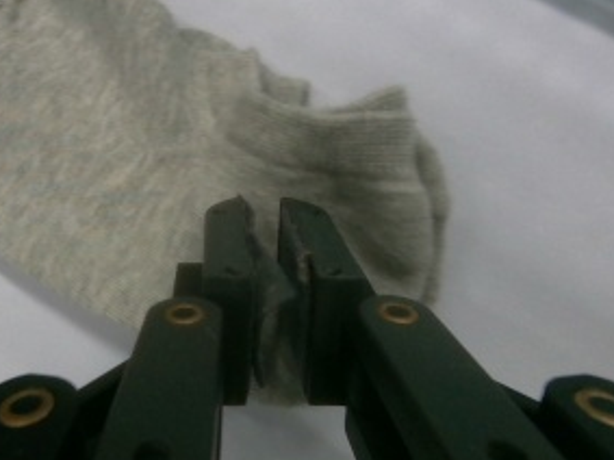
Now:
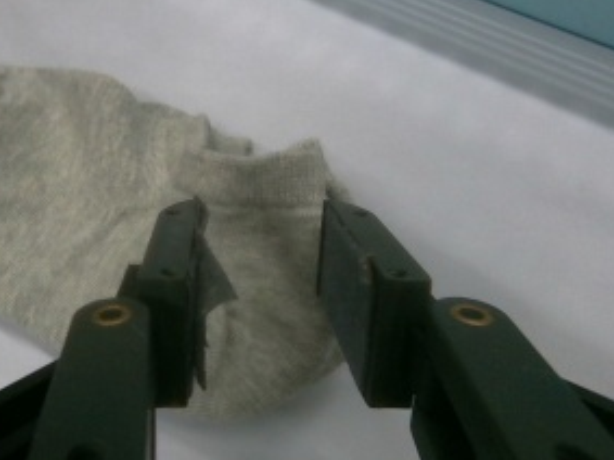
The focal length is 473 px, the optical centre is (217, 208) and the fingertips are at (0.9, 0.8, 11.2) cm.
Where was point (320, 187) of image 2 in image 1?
[411, 157]
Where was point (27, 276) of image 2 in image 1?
[47, 222]
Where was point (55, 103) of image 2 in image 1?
[77, 18]
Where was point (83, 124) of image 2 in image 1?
[115, 50]
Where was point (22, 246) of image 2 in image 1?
[38, 184]
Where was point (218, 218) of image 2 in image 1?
[278, 180]
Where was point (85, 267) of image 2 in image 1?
[119, 220]
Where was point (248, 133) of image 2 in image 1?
[306, 73]
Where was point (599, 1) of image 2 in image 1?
out of view
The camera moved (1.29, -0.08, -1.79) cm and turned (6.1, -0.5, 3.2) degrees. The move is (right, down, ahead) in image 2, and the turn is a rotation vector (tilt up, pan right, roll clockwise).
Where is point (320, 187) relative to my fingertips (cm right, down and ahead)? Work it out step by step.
In image 1: (411, 157)
Lens distortion: small
Without the rotation = (411, 157) rotated by (-6.1, 0.5, -3.2) degrees = (413, 197)
Disparity in x = 413 − 320 = 93 px
Pixels from centre = 413 − 217 = 196 px
Depth = (focal length × move right − pixels from centre × move ahead) / disparity = (473 × 1.29 − 196 × (-1.79)) / 93 = (610.17 − (-350.84)) / 93 = 961.01 / 93 = 10.3 cm
Right of the camera = (x − centre x) × depth / focal length = (320 − 217) × 10.3 / 473 = 2.2 cm
Down from the camera = (y − centre y) × depth / focal length = (187 − 208) × 10.3 / 473 = -0.5 cm
From the fingertips = (right, down, depth) − fingertips = (2.2, -0.5, 10.3) − (0.9, 0.8, 11.2) = (1.3, -1.3, -0.9) cm
Between the fingers? maybe
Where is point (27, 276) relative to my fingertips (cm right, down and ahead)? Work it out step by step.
In image 1: (47, 222)
Lens distortion: small
Without the rotation = (47, 222) rotated by (-6.1, 0.5, -3.2) degrees = (52, 282)
Disparity in x = 52 − 27 = 25 px
Pixels from centre = 52 − 217 = -165 px
Depth = (focal length × move right − pixels from centre × move ahead) / disparity = (473 × 1.29 − (-165) × (-1.79)) / 25 = (610.17 − 295.35) / 25 = 314.82 / 25 = 12.6 cm
Right of the camera = (x − centre x) × depth / focal length = (27 − 217) × 12.6 / 473 = -5.1 cm
Down from the camera = (y − centre y) × depth / focal length = (276 − 208) × 12.6 / 473 = 1.8 cm
From the fingertips = (right, down, depth) − fingertips = (-5.1, 1.8, 12.6) − (0.9, 0.8, 11.2) = (-6.0, 1.0, 1.4) cm
Between the fingers? no
